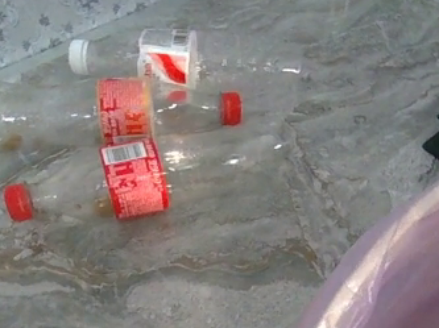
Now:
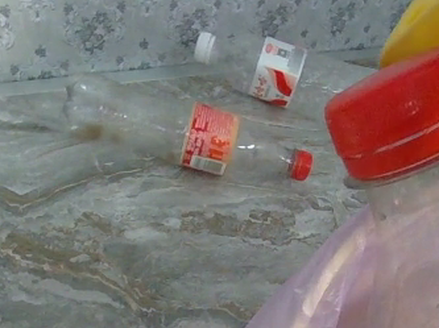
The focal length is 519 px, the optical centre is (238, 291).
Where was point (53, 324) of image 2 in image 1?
[9, 325]
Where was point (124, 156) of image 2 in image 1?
[48, 140]
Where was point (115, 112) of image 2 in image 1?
[30, 99]
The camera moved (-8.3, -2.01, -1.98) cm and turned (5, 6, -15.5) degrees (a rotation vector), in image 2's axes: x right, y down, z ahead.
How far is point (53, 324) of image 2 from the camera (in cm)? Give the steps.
Match in image 1: (9, 325)
Lens distortion: small
Corrected for the turn = (9, 325) rotated by (-5, -6, 15.5) degrees = (-67, 299)
Shift in x = -67 - 53 = -120 px
Pixels from centre = -67 - 238 = -305 px
Depth = (focal length · move right - pixels from centre · move ahead) / shift = (519 · (-8.3) - (-305) · (-1.98)) / (-120) = (-4307.7 - 603.9) / (-120) = -4911.6 / (-120) = 40.9 cm
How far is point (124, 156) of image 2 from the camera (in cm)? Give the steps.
Match in image 1: (48, 140)
Lens distortion: small
Corrected for the turn = (48, 140) rotated by (-5, -6, 15.5) degrees = (33, 130)
Shift in x = 33 - 124 = -91 px
Pixels from centre = 33 - 238 = -205 px
Depth = (focal length · move right - pixels from centre · move ahead) / shift = (519 · (-8.3) - (-205) · (-1.98)) / (-91) = (-4307.7 - 405.9) / (-91) = -4713.6 / (-91) = 51.8 cm
